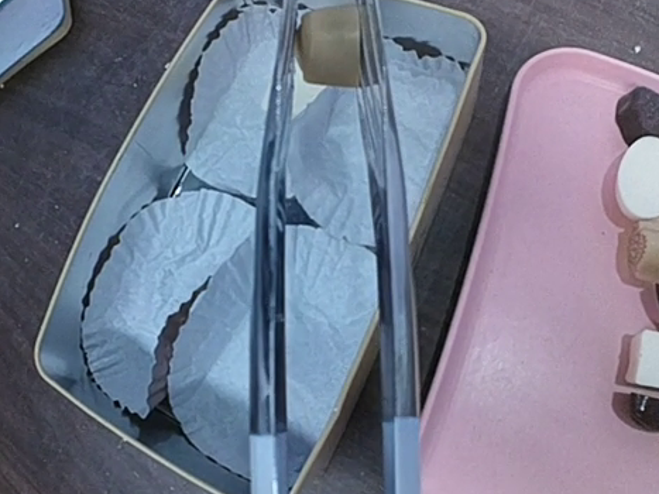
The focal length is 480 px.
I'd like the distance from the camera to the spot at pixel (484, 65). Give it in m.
Around 0.209 metres.

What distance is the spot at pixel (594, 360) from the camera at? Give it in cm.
Around 16.5 centimetres.

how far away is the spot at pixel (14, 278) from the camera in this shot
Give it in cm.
Around 22.9 centimetres.

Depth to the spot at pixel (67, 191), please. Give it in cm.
Around 23.6 centimetres.

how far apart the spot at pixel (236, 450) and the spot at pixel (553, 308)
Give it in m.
Around 0.137 metres.

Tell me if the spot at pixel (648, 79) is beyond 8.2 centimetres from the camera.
Yes.

